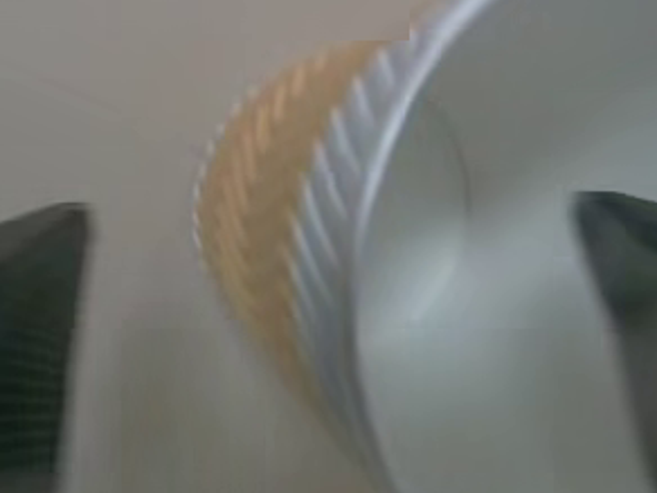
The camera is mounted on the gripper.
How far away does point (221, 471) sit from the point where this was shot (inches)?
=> 6.0 inches.
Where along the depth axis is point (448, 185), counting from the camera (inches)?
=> 6.6 inches.
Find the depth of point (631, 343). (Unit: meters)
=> 0.092 meters.
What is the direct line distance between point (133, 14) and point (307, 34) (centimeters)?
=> 3.3 centimeters.
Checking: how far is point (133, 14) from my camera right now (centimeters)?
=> 15.6 centimeters.
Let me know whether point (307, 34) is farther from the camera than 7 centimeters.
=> Yes.
